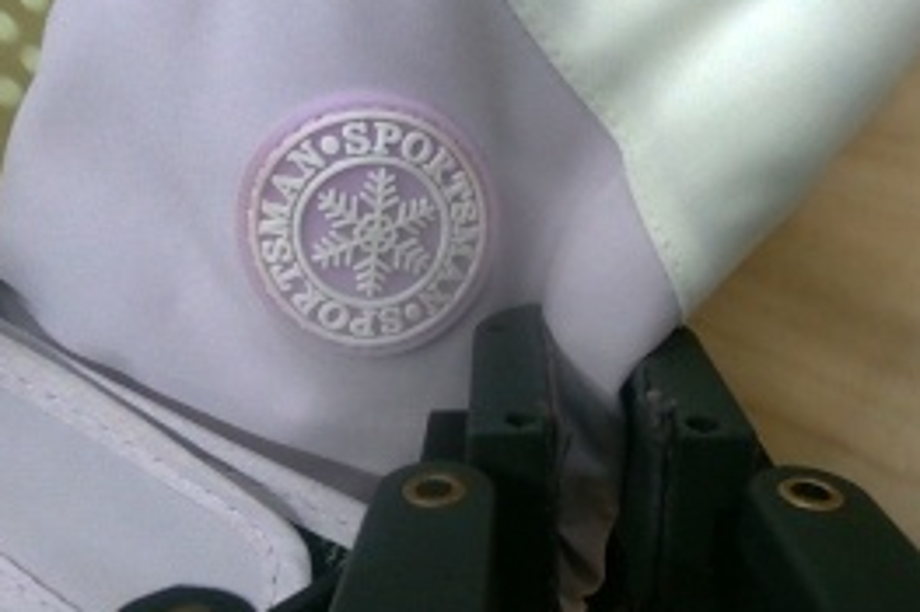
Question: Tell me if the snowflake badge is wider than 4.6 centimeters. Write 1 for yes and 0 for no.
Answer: 0

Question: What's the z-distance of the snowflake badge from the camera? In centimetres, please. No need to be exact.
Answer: 9

